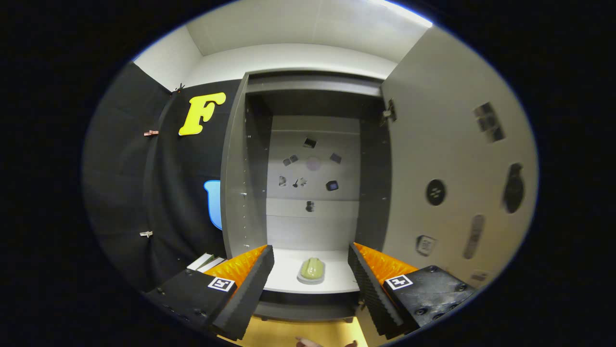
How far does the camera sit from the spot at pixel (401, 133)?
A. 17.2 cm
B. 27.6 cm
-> B.
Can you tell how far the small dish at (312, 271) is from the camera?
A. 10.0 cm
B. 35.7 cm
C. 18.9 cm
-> B.
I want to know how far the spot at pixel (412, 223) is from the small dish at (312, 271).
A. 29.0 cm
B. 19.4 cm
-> A.
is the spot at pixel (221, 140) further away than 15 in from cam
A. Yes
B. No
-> A.
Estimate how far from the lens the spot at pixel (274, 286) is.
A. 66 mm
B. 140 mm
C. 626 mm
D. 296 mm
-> D.
